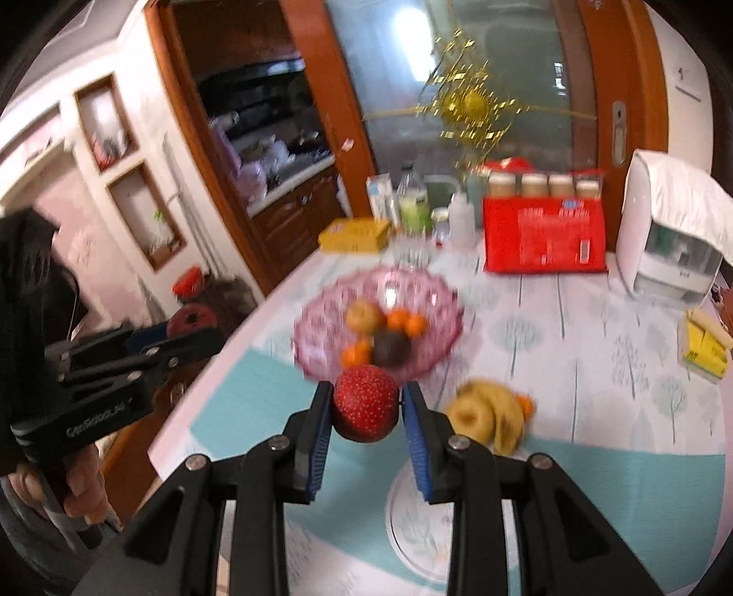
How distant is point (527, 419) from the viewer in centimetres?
30.5

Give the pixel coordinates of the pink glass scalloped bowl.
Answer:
(321, 321)

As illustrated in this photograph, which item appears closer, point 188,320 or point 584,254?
point 188,320

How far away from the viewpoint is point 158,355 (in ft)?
0.38

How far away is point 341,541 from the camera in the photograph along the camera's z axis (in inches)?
10.42

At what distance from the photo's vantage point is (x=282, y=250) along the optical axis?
1560 mm

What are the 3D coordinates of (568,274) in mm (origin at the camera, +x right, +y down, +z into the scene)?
(430, -88, 483)

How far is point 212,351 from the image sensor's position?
0.15 m

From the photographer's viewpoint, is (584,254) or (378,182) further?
(378,182)

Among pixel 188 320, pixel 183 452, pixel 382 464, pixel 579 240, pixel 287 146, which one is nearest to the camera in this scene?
pixel 188 320

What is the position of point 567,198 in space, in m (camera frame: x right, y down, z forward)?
(0.386, -0.225, 0.405)

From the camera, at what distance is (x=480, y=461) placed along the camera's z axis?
0.07 meters

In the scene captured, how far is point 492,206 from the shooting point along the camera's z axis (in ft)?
1.53

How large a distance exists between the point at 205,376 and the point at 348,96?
30.36 inches

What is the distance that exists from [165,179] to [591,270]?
72.18 inches

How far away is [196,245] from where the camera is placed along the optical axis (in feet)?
4.44

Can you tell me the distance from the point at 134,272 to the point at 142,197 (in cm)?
44.9

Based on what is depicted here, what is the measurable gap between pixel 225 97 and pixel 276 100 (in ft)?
1.65
